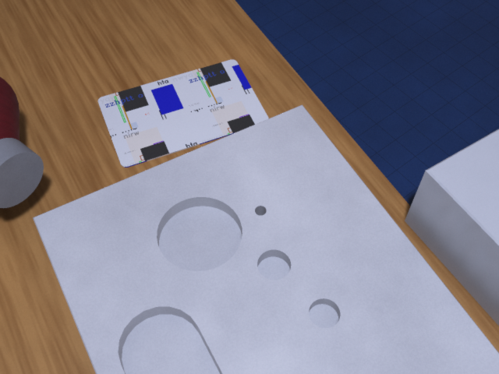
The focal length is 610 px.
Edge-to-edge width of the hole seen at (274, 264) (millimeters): 16 mm
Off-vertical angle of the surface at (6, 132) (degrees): 28°
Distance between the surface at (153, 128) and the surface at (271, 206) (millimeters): 86 mm
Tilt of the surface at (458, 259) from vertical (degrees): 0°
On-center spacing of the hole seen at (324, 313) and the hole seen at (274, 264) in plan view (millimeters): 32 mm
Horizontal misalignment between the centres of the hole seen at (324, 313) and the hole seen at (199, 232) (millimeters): 70 mm
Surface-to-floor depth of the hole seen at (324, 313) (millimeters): 6 mm
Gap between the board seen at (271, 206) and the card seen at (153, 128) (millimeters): 5 mm
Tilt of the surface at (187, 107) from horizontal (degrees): 0°
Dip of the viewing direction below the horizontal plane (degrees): 56°
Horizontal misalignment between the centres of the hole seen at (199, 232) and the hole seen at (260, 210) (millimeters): 32 mm
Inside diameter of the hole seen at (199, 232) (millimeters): 41 mm
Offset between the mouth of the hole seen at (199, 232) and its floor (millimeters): 8 mm
